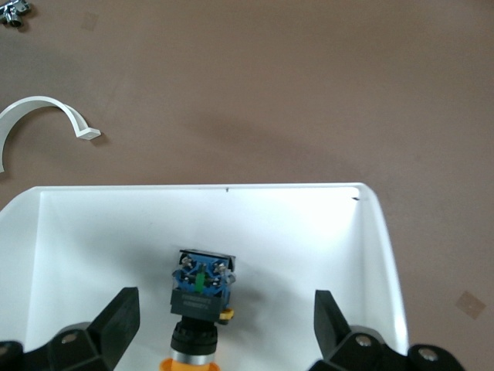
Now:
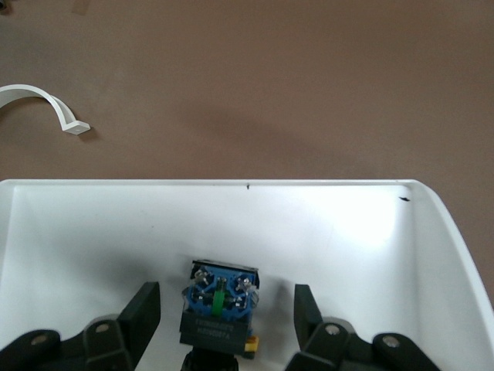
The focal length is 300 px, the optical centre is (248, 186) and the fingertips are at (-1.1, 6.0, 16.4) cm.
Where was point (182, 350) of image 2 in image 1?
[173, 318]
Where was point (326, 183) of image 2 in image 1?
[291, 186]
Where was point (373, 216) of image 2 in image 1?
[330, 213]
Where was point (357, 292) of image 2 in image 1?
[316, 275]
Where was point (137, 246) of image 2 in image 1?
[139, 239]
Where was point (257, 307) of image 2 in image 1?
[232, 286]
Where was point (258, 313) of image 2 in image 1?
[235, 291]
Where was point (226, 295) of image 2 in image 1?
[206, 276]
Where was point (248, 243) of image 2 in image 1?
[228, 236]
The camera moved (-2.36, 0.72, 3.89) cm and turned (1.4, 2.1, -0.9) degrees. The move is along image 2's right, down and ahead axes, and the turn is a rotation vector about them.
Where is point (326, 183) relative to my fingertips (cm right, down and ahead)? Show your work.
Match in image 1: (291, 186)
Lens distortion: small
With the camera's turn undone = (291, 186) rotated by (-1.4, -2.1, 0.9) degrees = (280, 194)
Shift in x = 280 - 326 = -46 px
Pixels from centre = 280 - 248 = 32 px
Depth = (focal length × move right - pixels from centre × move ahead) / shift = (300 × (-2.36) - 32 × 3.89) / (-46) = (-708 - 124.48) / (-46) = -832.48 / (-46) = 18.1 cm
Right of the camera = (x - centre x) × depth / focal length = (326 - 248) × 18.1 / 300 = 4.7 cm
Down from the camera = (y - centre y) × depth / focal length = (183 - 186) × 18.1 / 300 = -0.2 cm
Offset = (right, down, depth) - fingertips = (4.7, -0.2, 18.1) - (-1.1, 6.0, 16.4) = (5.8, -6.2, 1.7) cm
Is that point where the fingertips would close? no
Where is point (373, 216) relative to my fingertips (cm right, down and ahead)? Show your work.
Match in image 1: (330, 213)
Lens distortion: small
With the camera's turn undone = (330, 213) rotated by (-1.4, -2.1, 0.9) degrees = (318, 221)
Shift in x = 318 - 373 = -55 px
Pixels from centre = 318 - 248 = 70 px
Depth = (focal length × move right - pixels from centre × move ahead) / shift = (300 × (-2.36) - 70 × 3.89) / (-55) = (-708 - 272.3) / (-55) = -980.3 / (-55) = 17.8 cm
Right of the camera = (x - centre x) × depth / focal length = (373 - 248) × 17.8 / 300 = 7.4 cm
Down from the camera = (y - centre y) × depth / focal length = (216 - 186) × 17.8 / 300 = 1.8 cm
Offset = (right, down, depth) - fingertips = (7.4, 1.8, 17.8) - (-1.1, 6.0, 16.4) = (8.5, -4.2, 1.4) cm
Is that point where the fingertips would close? no
